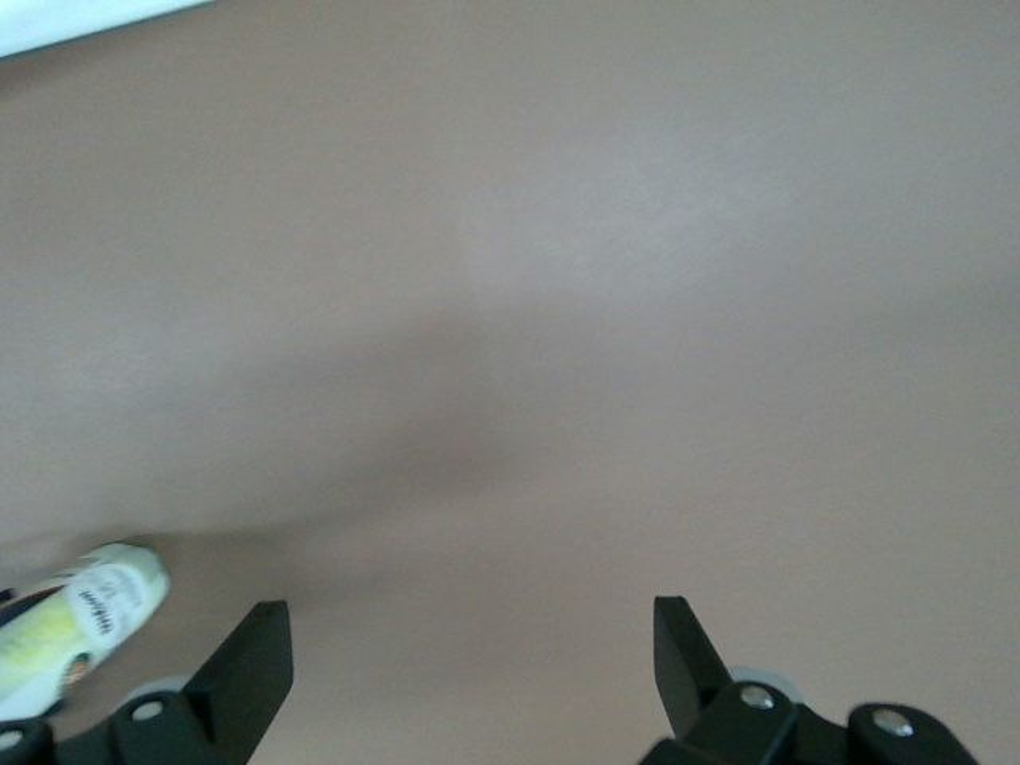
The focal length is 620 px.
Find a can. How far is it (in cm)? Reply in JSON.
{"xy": [72, 630], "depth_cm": 42.0}
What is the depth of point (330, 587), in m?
0.540
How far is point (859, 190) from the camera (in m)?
0.461
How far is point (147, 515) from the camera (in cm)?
53.4
